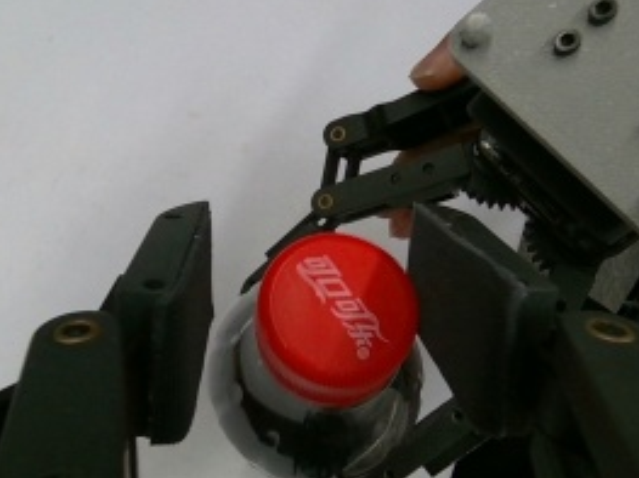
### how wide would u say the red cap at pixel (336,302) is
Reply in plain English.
Probably around 0.028 metres.

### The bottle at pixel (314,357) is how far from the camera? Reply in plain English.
Around 0.089 metres.

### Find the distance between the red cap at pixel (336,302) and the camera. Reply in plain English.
Estimated at 0.093 metres.

